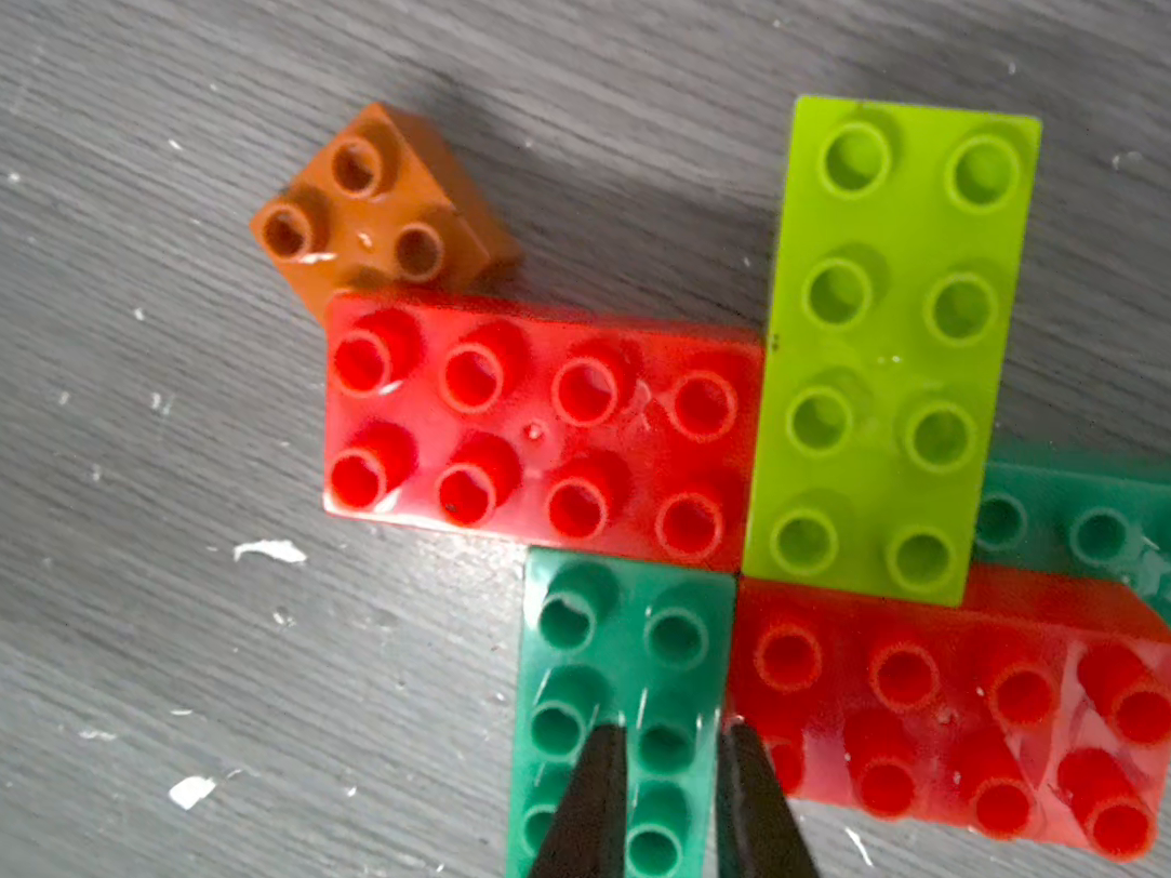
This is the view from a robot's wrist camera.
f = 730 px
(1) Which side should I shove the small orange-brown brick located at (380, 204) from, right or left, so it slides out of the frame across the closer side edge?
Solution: right
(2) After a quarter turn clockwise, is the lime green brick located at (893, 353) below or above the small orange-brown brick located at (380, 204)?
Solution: below
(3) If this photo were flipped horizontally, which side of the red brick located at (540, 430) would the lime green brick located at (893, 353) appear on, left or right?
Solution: left
